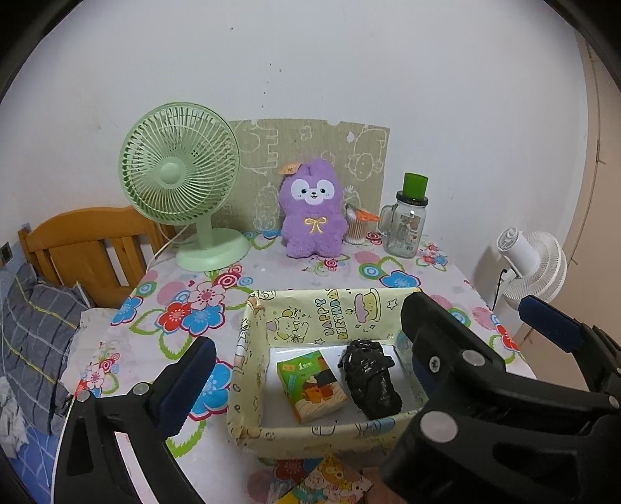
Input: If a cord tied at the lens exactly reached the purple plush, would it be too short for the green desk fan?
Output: No
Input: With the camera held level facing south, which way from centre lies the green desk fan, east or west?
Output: East
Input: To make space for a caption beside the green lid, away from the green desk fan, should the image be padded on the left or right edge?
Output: Right
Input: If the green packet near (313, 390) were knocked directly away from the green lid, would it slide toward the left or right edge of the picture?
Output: Left
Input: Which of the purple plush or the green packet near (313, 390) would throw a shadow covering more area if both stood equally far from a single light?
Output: The purple plush
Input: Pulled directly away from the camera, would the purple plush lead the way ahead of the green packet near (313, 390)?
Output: Yes
